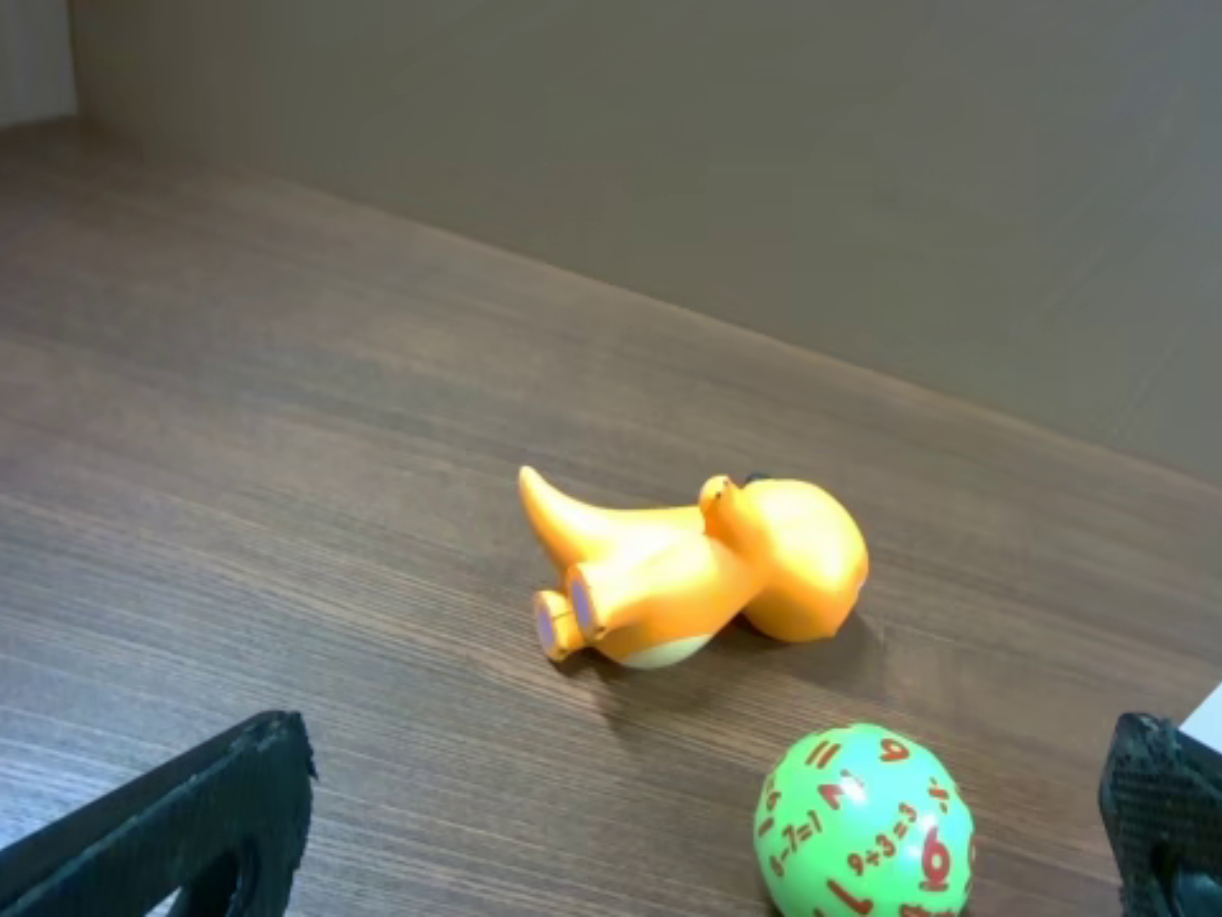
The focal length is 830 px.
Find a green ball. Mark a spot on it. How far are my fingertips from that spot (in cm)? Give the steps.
Where the fingertips would meet: at (706, 753), depth ≈ 9.5 cm
Green ball: at (866, 844), depth ≈ 22.3 cm
Forward = object depth − fingertip depth = 22.3 − 9.5 = 12.8 cm
Right of the fingertips ≈ 4.2 cm
Down from the fingertips ≈ 7.0 cm
Distance = √(forward² + right² + down²) = √(12.8² + 4.2² + 7.0²) = 15.2 cm
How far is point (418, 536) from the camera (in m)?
0.354
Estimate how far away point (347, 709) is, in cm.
27.6
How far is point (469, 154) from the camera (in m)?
0.599
